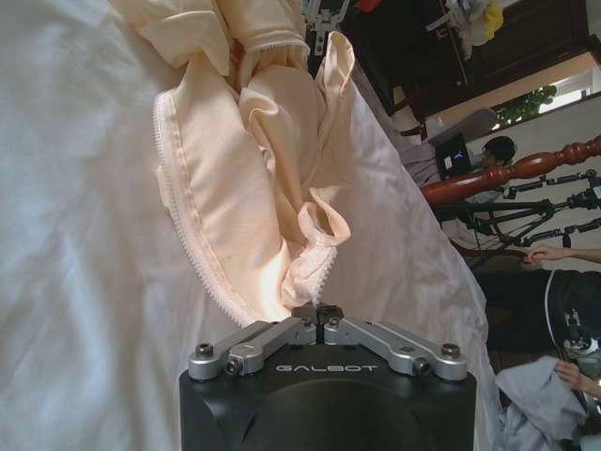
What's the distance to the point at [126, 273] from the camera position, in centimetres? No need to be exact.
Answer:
about 26 cm
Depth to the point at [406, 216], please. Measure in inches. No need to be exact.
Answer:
about 33 in
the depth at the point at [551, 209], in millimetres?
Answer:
about 1917 mm
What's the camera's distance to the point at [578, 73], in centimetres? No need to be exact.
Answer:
about 438 cm
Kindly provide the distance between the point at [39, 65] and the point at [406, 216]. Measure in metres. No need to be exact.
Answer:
about 0.74 m
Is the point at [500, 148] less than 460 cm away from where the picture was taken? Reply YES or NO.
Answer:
YES
